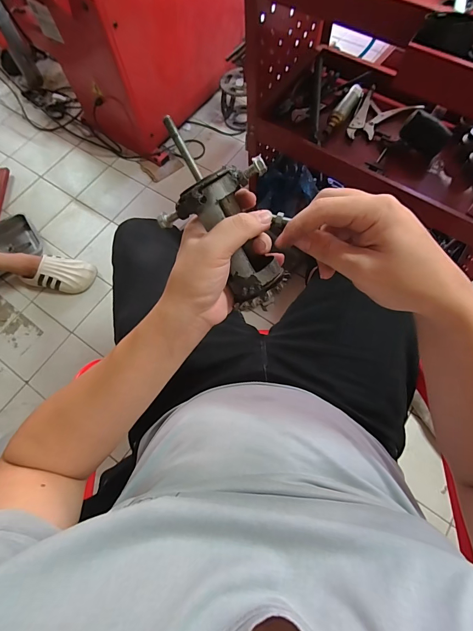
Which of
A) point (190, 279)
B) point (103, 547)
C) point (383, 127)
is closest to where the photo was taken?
point (103, 547)

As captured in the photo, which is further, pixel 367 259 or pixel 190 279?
pixel 190 279

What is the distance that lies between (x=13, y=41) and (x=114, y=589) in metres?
1.793

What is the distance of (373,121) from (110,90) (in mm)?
885

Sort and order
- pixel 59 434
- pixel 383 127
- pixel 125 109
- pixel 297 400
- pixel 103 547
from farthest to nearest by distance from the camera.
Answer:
pixel 125 109, pixel 383 127, pixel 297 400, pixel 59 434, pixel 103 547

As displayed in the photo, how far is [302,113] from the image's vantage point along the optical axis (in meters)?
0.821

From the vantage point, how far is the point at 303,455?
11.55 inches

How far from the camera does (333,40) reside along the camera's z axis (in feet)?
3.115

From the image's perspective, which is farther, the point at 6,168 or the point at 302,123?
the point at 6,168

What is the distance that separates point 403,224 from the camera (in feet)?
0.679

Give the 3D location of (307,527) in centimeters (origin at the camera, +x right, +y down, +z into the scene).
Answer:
(4.4, 13.1, 19.7)

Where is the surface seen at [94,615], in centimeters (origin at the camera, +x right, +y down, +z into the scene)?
(-7.2, 15.3, 16.3)

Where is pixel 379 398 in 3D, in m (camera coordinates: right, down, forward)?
(0.184, 0.106, 0.412)

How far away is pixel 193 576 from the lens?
6.90 inches

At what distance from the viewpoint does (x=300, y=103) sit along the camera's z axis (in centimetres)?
83.3

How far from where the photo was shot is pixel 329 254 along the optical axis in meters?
0.236

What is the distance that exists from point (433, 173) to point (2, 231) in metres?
1.382

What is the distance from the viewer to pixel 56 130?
1.317 metres

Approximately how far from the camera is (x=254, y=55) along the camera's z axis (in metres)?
0.665

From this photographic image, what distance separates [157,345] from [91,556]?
0.465 ft

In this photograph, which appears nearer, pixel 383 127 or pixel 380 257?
pixel 380 257

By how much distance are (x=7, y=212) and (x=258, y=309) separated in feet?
3.302

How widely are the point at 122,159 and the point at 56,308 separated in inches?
25.39
